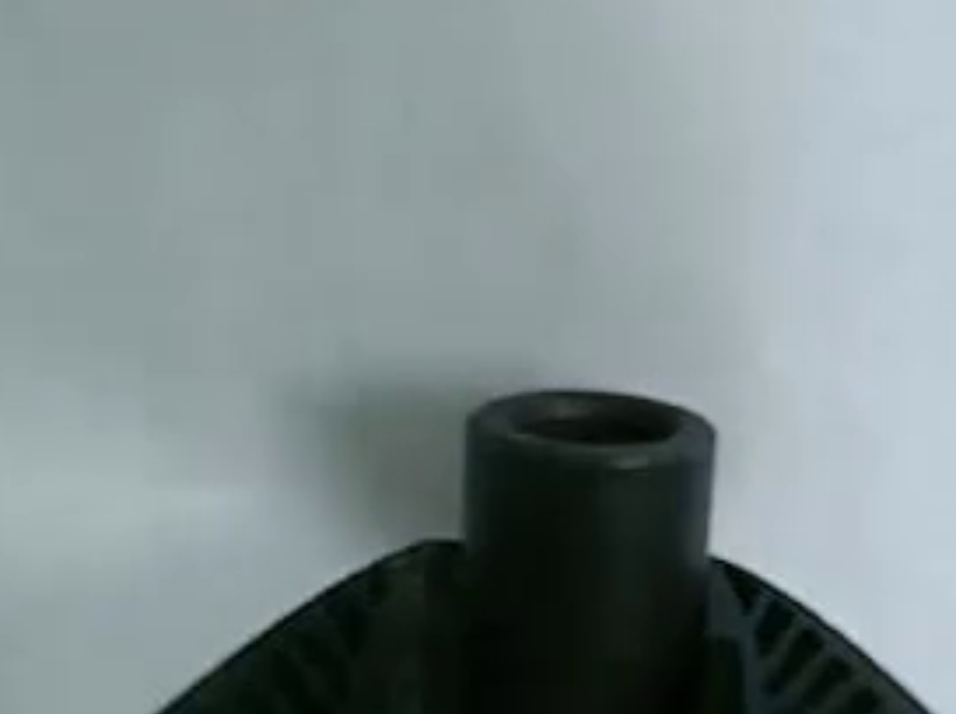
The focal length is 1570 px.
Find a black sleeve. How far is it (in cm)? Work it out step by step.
Pixel: (597, 505)
Edge pixels: (432, 632), (706, 666)
Size in pixels = √((706 − 432)² + (666 − 632)²) = 276 px
Actual size ≈ 2.2 cm
Distance = focal length × actual size ÷ size in pixels = 1570 × 2.2 ÷ 276 = 12.5 cm
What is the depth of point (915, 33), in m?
0.121
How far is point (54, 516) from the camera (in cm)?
13.5
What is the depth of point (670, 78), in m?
0.122
